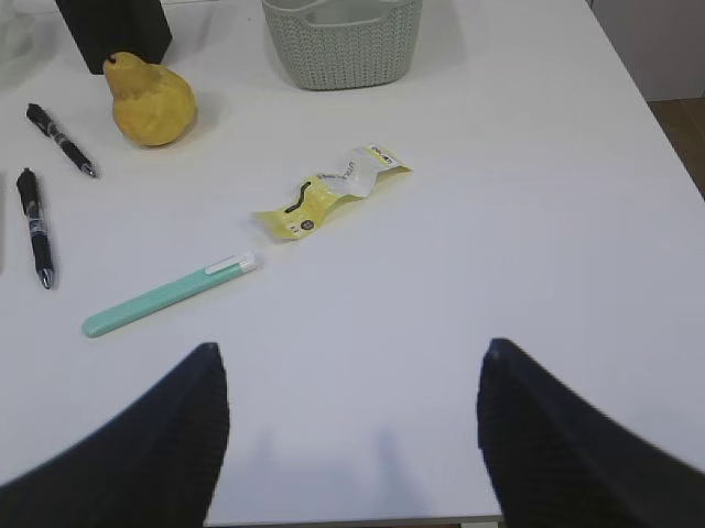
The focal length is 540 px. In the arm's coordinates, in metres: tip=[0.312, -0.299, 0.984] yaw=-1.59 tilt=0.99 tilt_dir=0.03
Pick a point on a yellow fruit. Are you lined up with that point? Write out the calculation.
Yellow fruit: pixel (155, 101)
Where the gripper would land, going straight down: (369, 496)
Error right in the picture ≈ -0.174 m
Error up in the picture ≈ 0.315 m
Picture right, in the arm's axes = (cos(yaw), sin(yaw)) = (cos(-1.59), sin(-1.59)) = (-0.019, -1.000)
Picture up, in the arm's axes = (-sin(yaw), cos(yaw)) = (1.000, -0.019)
Move = error right · picture right + error up · picture up = -0.174 · (-0.019, -1.000) + 0.315 · (1.000, -0.019) = (0.318, 0.168) m
Target = tip + move = (0.312, -0.299) + (0.318, 0.168) = (0.630, -0.131) m
Length of the move = √(0.318² + 0.168²) = 0.360 m
Lined up (within 0.02 m)? 0.360 ≥ 0.02, so no
